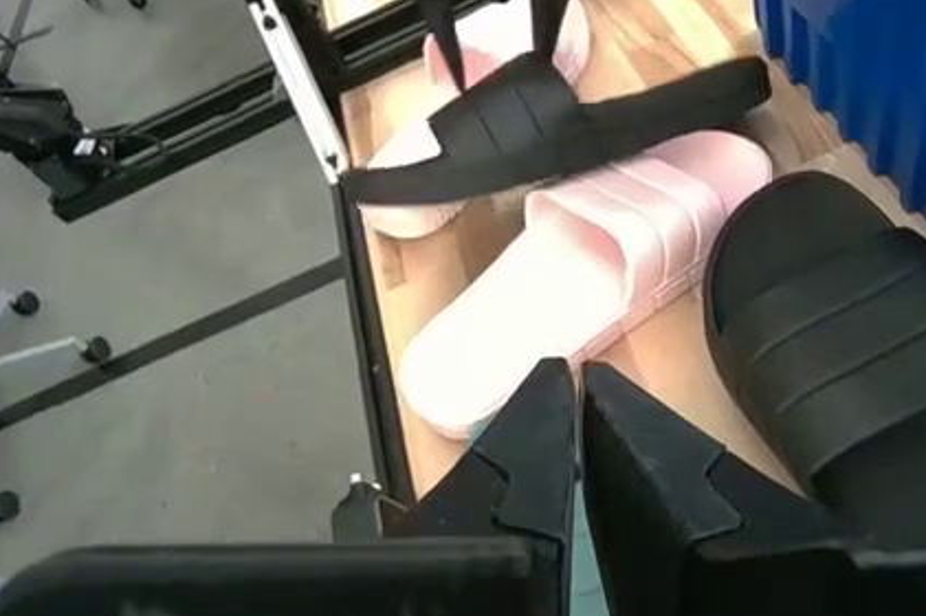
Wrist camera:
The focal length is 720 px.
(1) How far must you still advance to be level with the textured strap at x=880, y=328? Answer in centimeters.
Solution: 15.2
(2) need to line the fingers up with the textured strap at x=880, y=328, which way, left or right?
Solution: right
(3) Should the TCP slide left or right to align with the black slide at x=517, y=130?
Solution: left
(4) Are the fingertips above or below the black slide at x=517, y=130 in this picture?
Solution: below
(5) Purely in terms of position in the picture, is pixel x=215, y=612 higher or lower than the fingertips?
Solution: lower
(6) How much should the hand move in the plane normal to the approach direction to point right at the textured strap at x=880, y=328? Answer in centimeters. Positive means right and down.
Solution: (12.6, 6.3)
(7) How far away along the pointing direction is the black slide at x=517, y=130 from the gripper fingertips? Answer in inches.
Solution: 11.6
